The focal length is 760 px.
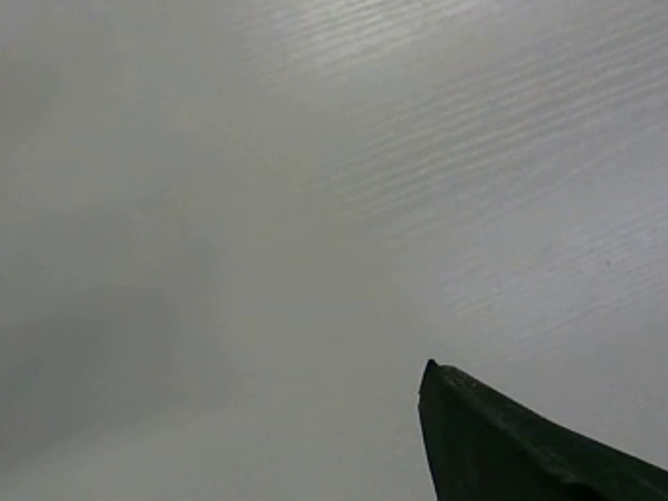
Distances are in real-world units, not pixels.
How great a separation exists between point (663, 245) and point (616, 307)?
1.23 inches

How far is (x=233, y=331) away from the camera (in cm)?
30.7

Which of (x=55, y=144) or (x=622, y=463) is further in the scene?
(x=55, y=144)

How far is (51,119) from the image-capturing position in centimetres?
27.3

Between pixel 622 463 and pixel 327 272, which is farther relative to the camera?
pixel 327 272

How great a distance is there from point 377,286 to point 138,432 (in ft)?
0.382

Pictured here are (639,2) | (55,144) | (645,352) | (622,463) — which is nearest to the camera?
(622,463)

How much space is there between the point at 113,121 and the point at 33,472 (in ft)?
0.494

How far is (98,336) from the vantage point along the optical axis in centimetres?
29.6

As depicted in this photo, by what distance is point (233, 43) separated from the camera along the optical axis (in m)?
0.280

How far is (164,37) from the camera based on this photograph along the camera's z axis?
0.274 metres

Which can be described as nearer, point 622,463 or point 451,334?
point 622,463

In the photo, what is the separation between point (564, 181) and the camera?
319mm

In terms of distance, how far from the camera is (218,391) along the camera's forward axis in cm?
31.2

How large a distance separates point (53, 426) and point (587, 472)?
0.845ft

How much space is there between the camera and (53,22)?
0.870 ft

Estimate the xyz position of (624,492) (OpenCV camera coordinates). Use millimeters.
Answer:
(32, 27, 87)

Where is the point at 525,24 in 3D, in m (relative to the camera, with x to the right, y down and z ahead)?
(0.070, -0.084, 0.300)

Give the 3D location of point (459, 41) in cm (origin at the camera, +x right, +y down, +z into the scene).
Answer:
(4.6, -7.8, 29.7)

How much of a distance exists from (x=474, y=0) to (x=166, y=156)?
0.128 metres

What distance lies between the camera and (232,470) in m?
0.322

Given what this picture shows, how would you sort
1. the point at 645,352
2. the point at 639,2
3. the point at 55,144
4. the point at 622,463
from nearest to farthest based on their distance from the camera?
1. the point at 622,463
2. the point at 55,144
3. the point at 639,2
4. the point at 645,352

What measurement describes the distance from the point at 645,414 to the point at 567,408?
3.7cm
